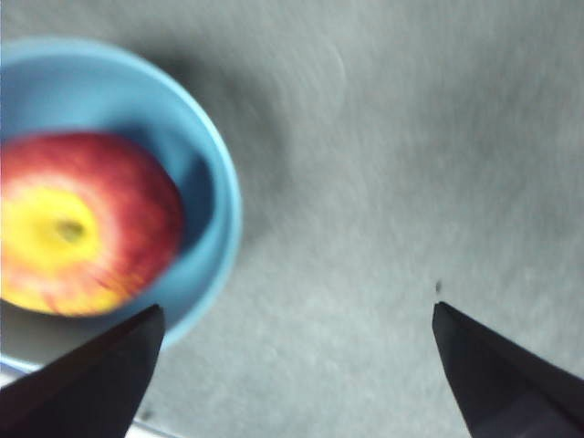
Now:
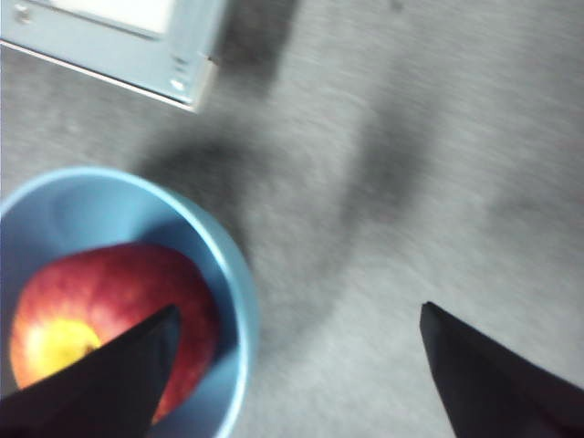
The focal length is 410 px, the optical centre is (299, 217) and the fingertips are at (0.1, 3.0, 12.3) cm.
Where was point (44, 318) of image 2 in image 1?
[24, 186]
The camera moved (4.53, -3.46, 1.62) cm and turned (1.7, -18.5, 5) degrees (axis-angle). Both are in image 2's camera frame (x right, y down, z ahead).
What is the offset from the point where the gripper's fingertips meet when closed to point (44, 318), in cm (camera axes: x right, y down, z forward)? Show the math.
In image 1: (24, 186)
Lens distortion: small
Without the rotation = (24, 186) rotated by (-1.7, 18.5, -5) degrees = (186, 217)
Disparity in x = 186 - 44 = 142 px
Pixels from centre = 186 - 299 = -113 px
Depth = (focal length × move right - pixels from centre × move ahead) / disparity = (410 × 4.53 - (-113) × 1.62) / 142 = (1857.3 - (-183.06)) / 142 = 2040.36 / 142 = 14.4 cm
Right of the camera = (x - centre x) × depth / focal length = (44 - 299) × 14.4 / 410 = -9.0 cm
Down from the camera = (y - centre y) × depth / focal length = (318 - 217) × 14.4 / 410 = 3.5 cm
Offset = (right, down, depth) - fingertips = (-9.0, 3.5, 14.4) - (0.1, 3.0, 12.3) = (-9.1, 0.5, 2.1) cm
Would the fingertips close on that exact spot? no
